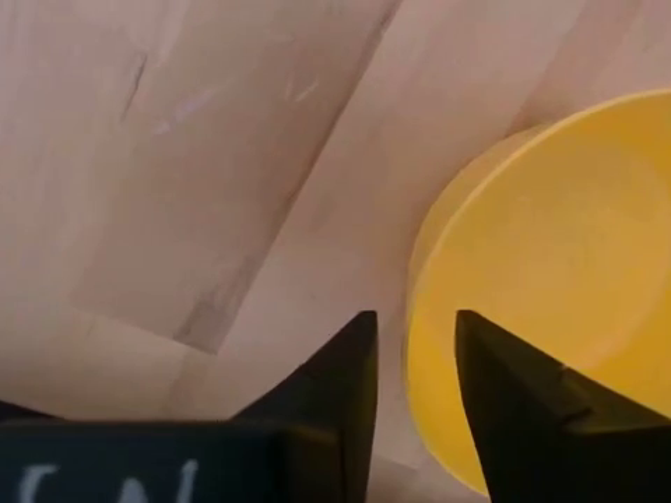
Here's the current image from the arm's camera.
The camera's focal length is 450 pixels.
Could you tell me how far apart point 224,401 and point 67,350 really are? As the crow flies, point 224,401 to point 67,350 is 53 mm.
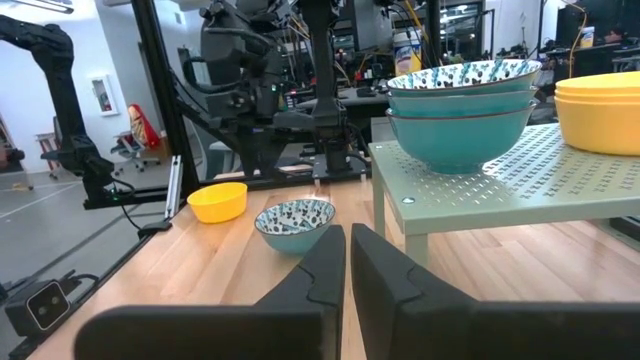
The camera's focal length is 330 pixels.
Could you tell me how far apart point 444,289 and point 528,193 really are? As the crow flies, point 444,289 to point 528,193 is 204 mm.
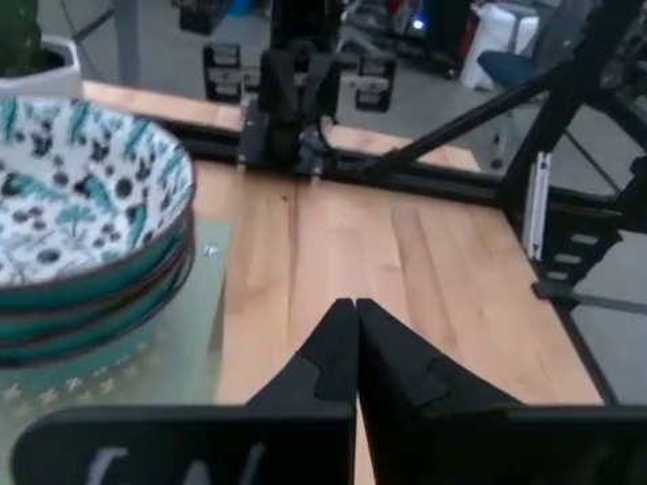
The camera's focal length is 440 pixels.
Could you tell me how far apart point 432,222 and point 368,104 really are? As the crow flies, point 432,222 to point 368,104 is 247 mm.
